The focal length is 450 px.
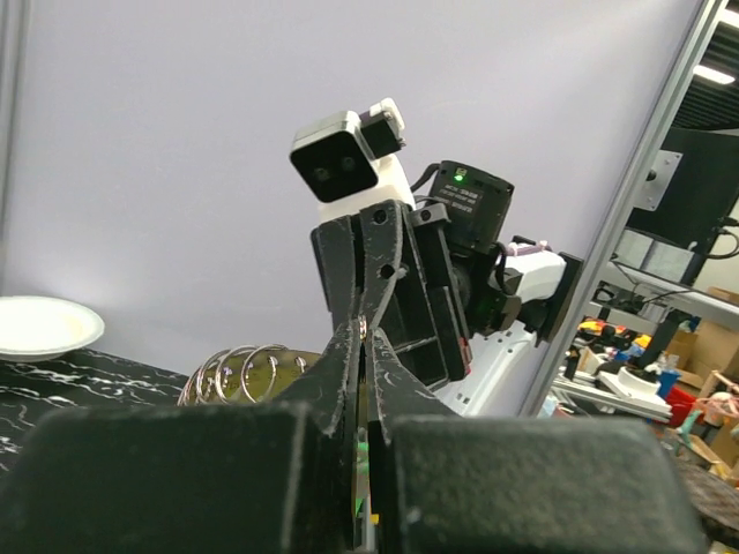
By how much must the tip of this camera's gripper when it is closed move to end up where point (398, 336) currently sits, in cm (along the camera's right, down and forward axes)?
(1.6, 1.0, 8.7)

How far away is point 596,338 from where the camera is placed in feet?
4.205

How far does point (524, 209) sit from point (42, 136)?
82.8 centimetres

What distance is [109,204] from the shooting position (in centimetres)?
77.9

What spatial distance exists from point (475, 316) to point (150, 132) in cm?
65.8

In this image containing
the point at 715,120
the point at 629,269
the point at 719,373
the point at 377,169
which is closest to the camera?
the point at 377,169

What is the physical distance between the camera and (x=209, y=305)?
0.828 metres

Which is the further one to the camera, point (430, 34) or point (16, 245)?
point (16, 245)

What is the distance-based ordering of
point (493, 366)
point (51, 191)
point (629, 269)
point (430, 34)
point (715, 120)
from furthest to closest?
point (715, 120) → point (629, 269) → point (51, 191) → point (430, 34) → point (493, 366)

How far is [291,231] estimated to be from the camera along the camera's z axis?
2.598ft

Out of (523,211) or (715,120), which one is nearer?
(523,211)

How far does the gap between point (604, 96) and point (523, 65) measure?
14.5 centimetres

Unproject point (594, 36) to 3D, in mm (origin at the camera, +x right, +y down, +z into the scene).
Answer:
(353, -388, 705)

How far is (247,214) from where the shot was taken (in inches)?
30.85

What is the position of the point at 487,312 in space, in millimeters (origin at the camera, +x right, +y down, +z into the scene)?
(92, 24, 354)

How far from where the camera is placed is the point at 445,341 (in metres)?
0.236

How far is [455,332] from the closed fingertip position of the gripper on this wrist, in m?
0.099

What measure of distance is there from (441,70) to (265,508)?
78.1cm

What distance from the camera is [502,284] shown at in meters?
0.357

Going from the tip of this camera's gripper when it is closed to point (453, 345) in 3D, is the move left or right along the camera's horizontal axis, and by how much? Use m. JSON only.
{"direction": "right", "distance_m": 0.045}

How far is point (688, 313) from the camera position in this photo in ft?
3.179

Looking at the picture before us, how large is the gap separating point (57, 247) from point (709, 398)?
4222mm

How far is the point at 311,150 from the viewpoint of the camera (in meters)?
0.251

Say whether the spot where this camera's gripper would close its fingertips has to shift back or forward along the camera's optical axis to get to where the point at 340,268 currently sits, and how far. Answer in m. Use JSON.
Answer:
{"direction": "forward", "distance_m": 0.089}

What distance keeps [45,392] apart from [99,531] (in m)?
0.775

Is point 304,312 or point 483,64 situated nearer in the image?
point 483,64

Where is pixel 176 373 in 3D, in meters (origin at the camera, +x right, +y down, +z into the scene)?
(-0.344, 0.163, 0.791)
